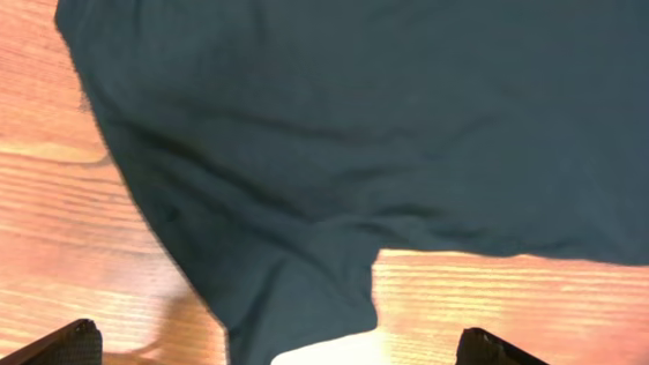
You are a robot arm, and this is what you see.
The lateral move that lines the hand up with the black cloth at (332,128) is 4.2 cm to the right.
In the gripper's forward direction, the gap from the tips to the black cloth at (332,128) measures 22.9 cm.
